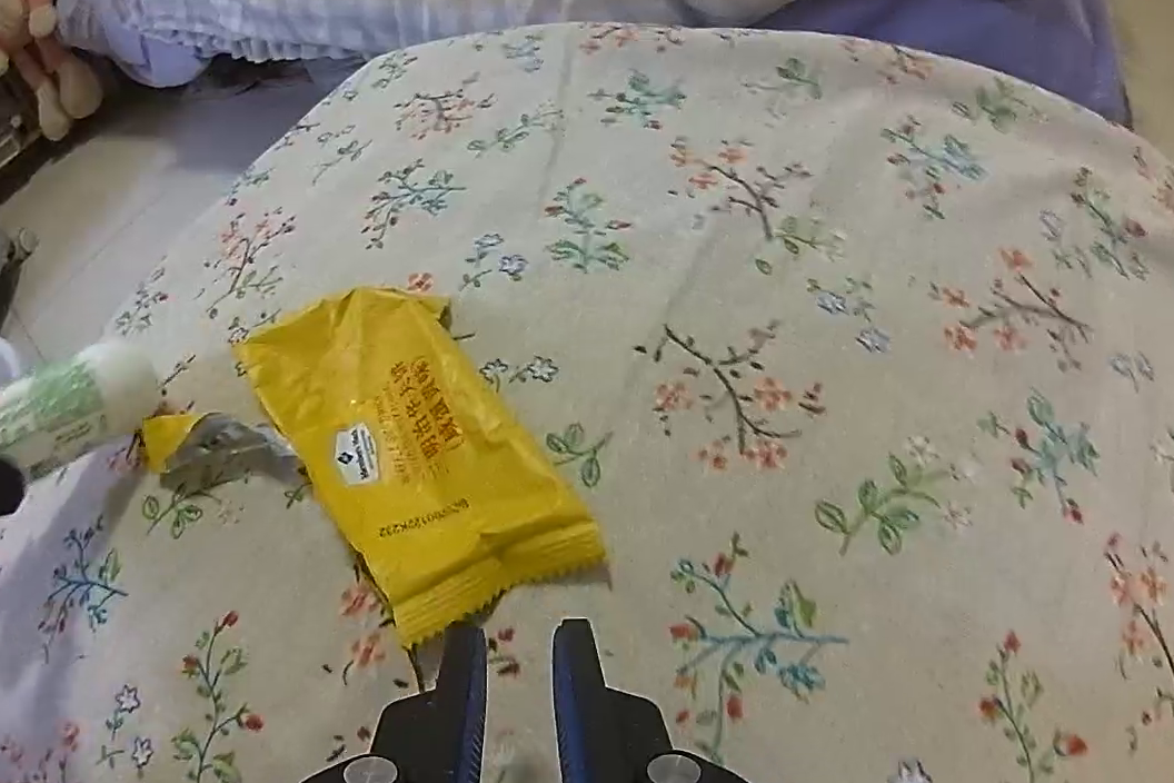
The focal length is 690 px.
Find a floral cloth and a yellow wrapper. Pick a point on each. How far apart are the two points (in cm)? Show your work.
Floral cloth: at (994, 511), depth ≈ 15.4 cm
Yellow wrapper: at (450, 506), depth ≈ 17.8 cm
Gap in the image plane ≈ 14.7 cm
Depth gap = 17.8 - 15.4 = 2.4 cm
Straight-line distance = sqrt(gap in the image plane^2 + depth gap^2) = sqrt(14.7^2 + 2.4^2) = 14.9 cm
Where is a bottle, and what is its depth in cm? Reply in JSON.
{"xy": [61, 410], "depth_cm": 19.1}
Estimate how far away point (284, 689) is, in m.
0.173
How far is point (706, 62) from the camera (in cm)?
25.7
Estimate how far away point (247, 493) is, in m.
0.210
